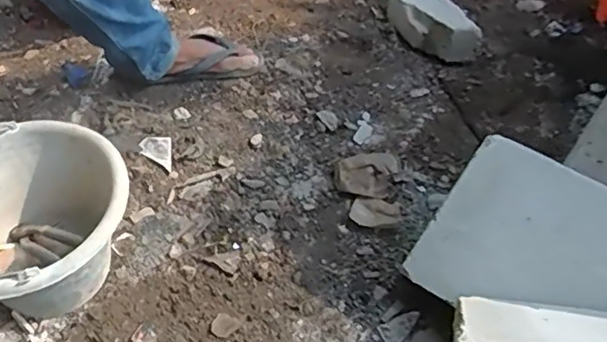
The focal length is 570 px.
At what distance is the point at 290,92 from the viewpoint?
3.417 ft

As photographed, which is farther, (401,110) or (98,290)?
(401,110)

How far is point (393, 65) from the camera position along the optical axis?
1.14 m

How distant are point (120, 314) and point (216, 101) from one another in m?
0.44

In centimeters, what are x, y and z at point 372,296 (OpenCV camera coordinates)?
(8.1, 16.2, 78.2)

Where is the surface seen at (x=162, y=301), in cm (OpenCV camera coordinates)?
(-18.6, 17.2, 72.6)

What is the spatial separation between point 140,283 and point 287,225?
0.23m

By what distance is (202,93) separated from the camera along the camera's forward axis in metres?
1.00

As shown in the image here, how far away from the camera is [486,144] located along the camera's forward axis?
716 mm

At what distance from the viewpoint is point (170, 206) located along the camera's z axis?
828 mm

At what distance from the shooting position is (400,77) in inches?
44.04

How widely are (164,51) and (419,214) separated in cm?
48.4

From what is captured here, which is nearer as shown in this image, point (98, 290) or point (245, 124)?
point (98, 290)

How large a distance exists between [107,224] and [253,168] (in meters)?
0.33

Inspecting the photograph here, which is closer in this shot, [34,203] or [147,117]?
[34,203]

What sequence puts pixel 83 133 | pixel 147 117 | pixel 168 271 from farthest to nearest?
1. pixel 147 117
2. pixel 168 271
3. pixel 83 133

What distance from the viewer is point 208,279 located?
75.4cm

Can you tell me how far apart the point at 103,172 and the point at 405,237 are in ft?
1.41

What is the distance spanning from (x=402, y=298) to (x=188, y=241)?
0.29m

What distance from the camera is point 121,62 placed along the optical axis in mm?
898

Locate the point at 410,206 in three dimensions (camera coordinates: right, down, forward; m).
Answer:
(0.148, 0.051, 0.897)

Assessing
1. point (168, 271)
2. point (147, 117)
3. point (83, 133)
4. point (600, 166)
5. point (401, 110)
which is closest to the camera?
point (83, 133)

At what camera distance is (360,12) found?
4.150ft
